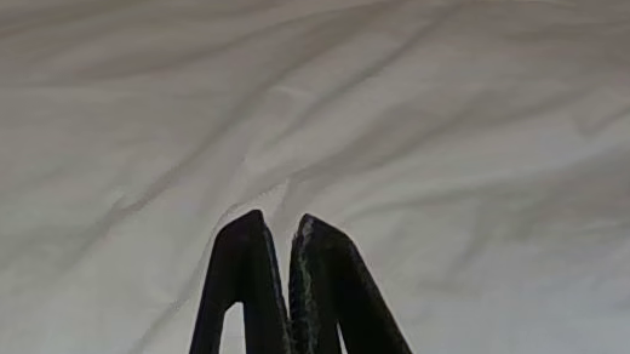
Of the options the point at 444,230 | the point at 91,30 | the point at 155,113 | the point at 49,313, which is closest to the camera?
the point at 49,313

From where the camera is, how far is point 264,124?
0.496 m

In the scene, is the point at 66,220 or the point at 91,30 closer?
the point at 66,220

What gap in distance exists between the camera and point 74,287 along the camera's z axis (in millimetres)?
394

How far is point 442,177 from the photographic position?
467 millimetres

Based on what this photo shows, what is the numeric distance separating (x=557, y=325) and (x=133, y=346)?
0.210 meters

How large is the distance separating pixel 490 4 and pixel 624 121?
0.166m

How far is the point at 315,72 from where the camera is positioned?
54.0 cm

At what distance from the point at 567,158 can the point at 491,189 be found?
6.1cm

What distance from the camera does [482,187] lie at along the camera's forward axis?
467mm

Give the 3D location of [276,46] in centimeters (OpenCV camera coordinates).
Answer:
(-3.0, -9.1, 57.9)

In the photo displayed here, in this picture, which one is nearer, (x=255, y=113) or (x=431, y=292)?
(x=431, y=292)

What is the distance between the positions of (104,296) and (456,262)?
7.26 inches

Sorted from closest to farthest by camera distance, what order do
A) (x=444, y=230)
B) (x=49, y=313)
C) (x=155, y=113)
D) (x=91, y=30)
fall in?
(x=49, y=313) < (x=444, y=230) < (x=155, y=113) < (x=91, y=30)

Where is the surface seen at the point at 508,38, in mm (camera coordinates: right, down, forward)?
(131, -94, 582)

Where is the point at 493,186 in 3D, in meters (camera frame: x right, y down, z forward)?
(0.100, 0.007, 0.468)

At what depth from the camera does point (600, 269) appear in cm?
41.7

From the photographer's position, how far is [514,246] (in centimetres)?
42.8

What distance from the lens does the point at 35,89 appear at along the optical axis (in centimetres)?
48.7

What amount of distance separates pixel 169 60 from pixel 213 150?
0.104 meters

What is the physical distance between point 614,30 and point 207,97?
1.063ft

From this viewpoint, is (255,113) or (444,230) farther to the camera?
(255,113)

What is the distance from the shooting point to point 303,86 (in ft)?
1.731
